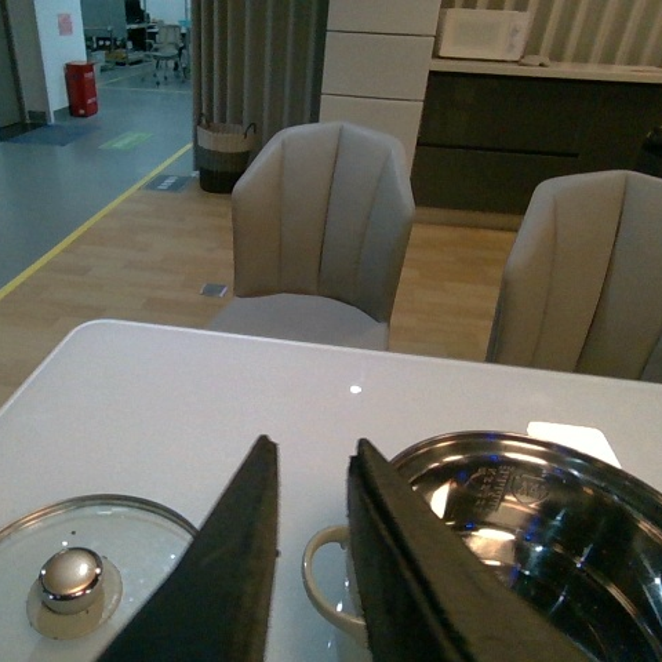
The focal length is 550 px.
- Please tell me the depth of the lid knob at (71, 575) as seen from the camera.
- 39.2 cm
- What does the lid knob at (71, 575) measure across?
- 4.3 cm
